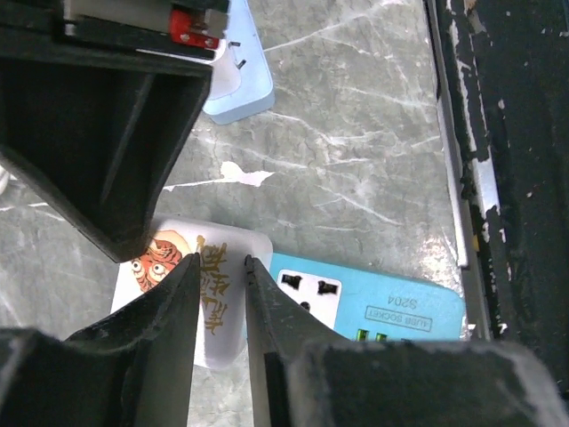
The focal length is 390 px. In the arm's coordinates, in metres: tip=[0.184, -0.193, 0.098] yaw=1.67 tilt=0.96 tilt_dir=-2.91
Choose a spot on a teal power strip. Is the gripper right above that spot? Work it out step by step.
Teal power strip: pixel (378, 307)
Spot straight below the gripper: (224, 260)
Error right in the picture ≈ 0.068 m
Error up in the picture ≈ -0.026 m
Picture right, in the arm's axes = (cos(yaw), sin(yaw)) = (cos(1.67), sin(1.67)) = (-0.099, 0.995)
Picture up, in the arm's axes = (-sin(yaw), cos(yaw)) = (-0.995, -0.099)
Move = error right · picture right + error up · picture up = 0.068 · (-0.099, 0.995) + (-0.026) · (-0.995, -0.099) = (0.019, 0.070) m
Target = tip + move = (0.184, -0.193) + (0.019, 0.070) = (0.203, -0.123) m
Distance to move = √(0.019² + 0.070²) = 0.073 m
Lined up (within 0.02 m)? 0.073 ≥ 0.02, so no
